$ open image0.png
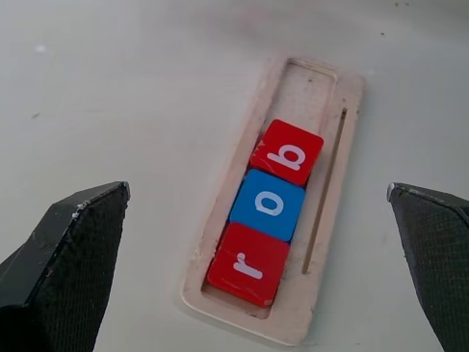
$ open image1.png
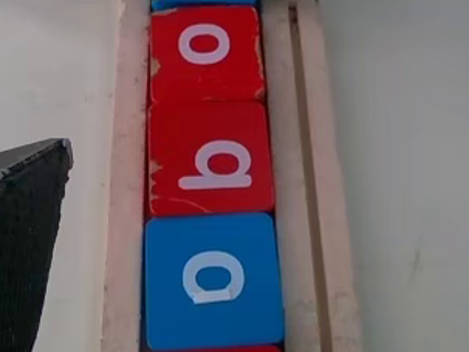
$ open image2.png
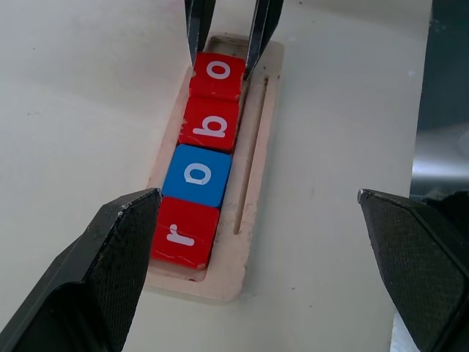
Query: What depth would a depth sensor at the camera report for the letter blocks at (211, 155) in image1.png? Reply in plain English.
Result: It's about 15.6 centimetres away.
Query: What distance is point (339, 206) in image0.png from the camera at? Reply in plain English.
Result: That's 20.1 centimetres.
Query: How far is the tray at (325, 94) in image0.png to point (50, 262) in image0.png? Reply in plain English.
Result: Approximately 20.1 centimetres.
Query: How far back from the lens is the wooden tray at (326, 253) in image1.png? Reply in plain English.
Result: I'd estimate 15.4 centimetres.
